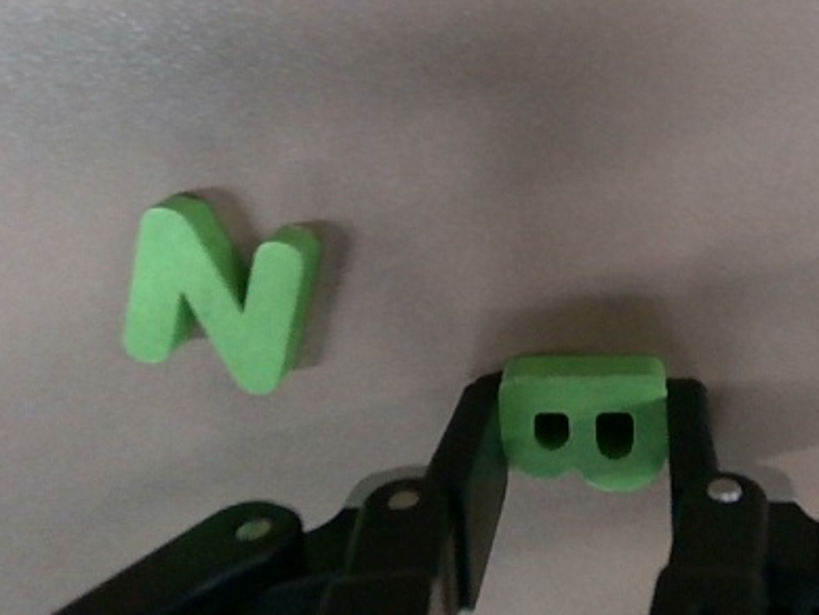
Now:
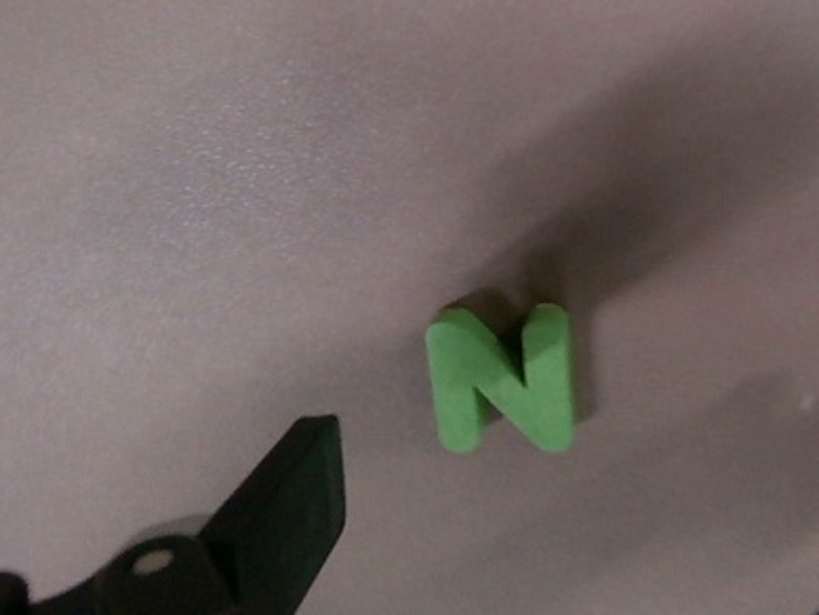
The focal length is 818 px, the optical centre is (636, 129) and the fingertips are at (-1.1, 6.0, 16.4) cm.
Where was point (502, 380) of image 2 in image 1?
[217, 296]
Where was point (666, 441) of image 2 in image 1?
[386, 417]
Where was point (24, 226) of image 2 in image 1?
out of view
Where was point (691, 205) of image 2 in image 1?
[507, 160]
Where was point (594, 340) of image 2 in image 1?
[343, 284]
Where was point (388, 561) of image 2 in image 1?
[26, 459]
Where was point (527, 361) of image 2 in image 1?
[253, 282]
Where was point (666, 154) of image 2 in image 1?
[489, 107]
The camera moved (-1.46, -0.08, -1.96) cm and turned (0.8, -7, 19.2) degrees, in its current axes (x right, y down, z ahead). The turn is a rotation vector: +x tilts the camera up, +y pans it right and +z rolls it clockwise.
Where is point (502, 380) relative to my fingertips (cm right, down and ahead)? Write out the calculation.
In image 1: (217, 296)
Lens distortion: small
Without the rotation = (217, 296) rotated by (-0.8, 7, -19.2) degrees = (408, 406)
Shift in x = 408 - 502 = -94 px
Pixels from centre = 408 - 636 = -228 px
Depth = (focal length * move right - pixels from centre * move ahead) / shift = (818 * (-1.46) - (-228) * (-1.96)) / (-94) = (-1194.28 - 446.88) / (-94) = -1641.16 / (-94) = 17.5 cm
Right of the camera = (x - centre x) * depth / focal length = (502 - 636) * 17.5 / 818 = -2.9 cm
Down from the camera = (y - centre y) * depth / focal length = (380 - 129) * 17.5 / 818 = 5.4 cm
Offset = (right, down, depth) - fingertips = (-2.9, 5.4, 17.5) - (-1.1, 6.0, 16.4) = (-1.8, -0.6, 1.1) cm
Between the fingers? maybe
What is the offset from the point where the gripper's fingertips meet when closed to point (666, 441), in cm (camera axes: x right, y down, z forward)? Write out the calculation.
In image 1: (386, 417)
Lens distortion: small
Without the rotation = (386, 417) rotated by (-0.8, 7, -19.2) degrees = (596, 472)
Shift in x = 596 - 666 = -70 px
Pixels from centre = 596 - 636 = -40 px
Depth = (focal length * move right - pixels from centre * move ahead) / shift = (818 * (-1.46) - (-40) * (-1.96)) / (-70) = (-1194.28 - 78.4) / (-70) = -1272.68 / (-70) = 18.2 cm
Right of the camera = (x - centre x) * depth / focal length = (666 - 636) * 18.2 / 818 = 0.7 cm
Down from the camera = (y - centre y) * depth / focal length = (441 - 129) * 18.2 / 818 = 6.9 cm
Offset = (right, down, depth) - fingertips = (0.7, 6.9, 18.2) - (-1.1, 6.0, 16.4) = (1.8, 0.9, 1.8) cm
Between the fingers? no
